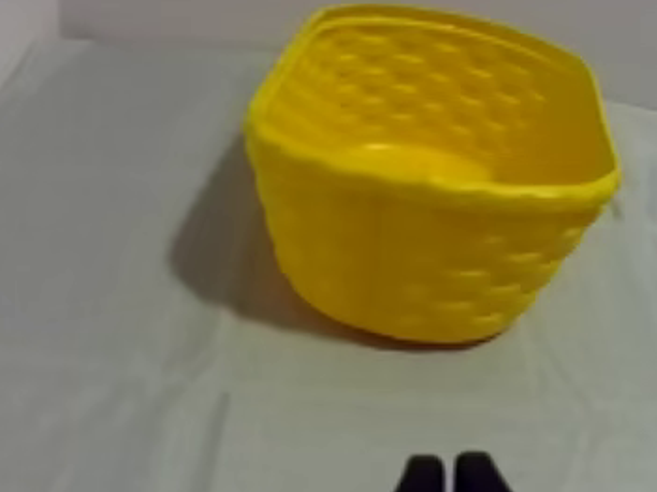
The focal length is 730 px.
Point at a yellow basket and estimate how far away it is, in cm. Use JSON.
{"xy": [433, 150], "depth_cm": 54.4}
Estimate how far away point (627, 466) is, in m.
0.366
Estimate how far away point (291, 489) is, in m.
0.324
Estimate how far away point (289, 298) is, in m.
0.412
